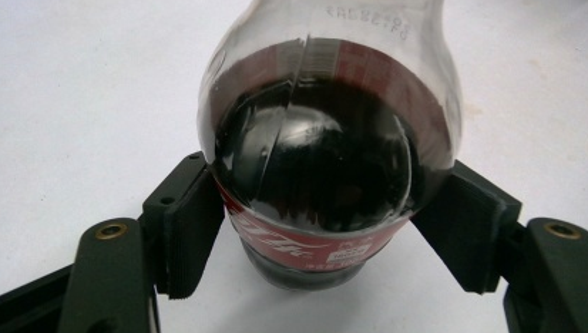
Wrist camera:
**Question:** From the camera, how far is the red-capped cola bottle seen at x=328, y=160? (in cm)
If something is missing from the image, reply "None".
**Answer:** approximately 6.7 centimetres

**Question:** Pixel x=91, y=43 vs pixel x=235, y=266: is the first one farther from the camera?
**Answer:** yes

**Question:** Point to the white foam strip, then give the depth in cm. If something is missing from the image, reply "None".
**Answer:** None

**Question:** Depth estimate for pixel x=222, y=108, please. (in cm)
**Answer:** approximately 7.6 centimetres

